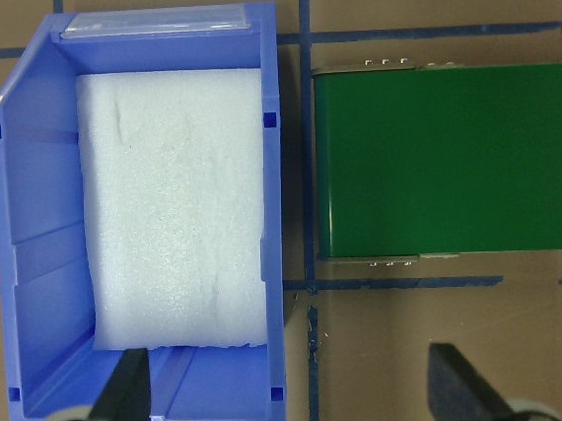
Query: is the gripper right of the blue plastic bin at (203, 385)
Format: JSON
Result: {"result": true}
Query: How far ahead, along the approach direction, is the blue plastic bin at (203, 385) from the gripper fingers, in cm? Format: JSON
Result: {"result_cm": 19.6}
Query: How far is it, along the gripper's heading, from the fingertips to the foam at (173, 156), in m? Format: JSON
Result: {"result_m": 0.267}
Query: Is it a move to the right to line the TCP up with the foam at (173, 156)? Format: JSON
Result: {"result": false}
